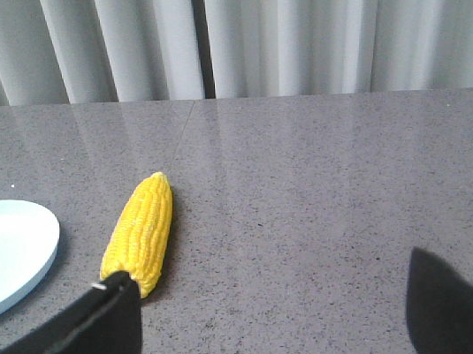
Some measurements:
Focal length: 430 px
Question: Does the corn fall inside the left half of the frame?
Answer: yes

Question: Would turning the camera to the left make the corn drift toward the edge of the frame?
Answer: no

